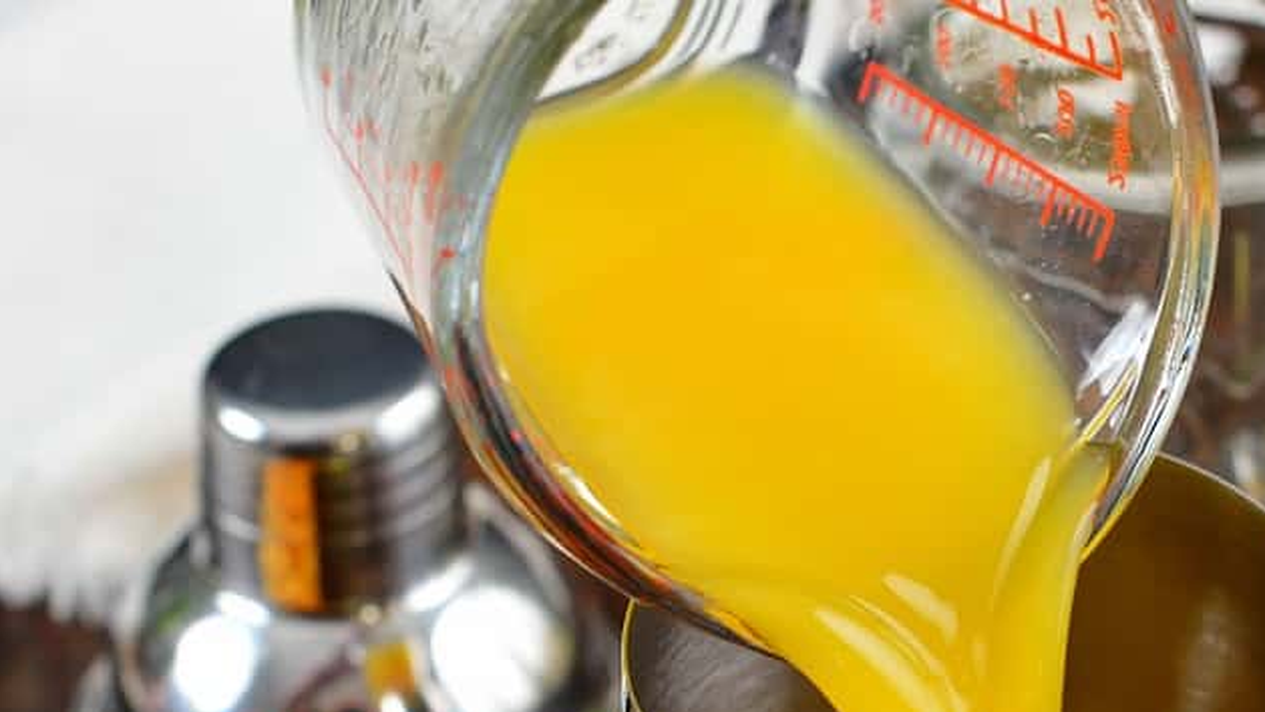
will need to grip the shaker cap, how wide is it
1) 3.8 inches
2) 6.1 inches
3) 2.4 inches
4) 1.5 inches
Answer: 4
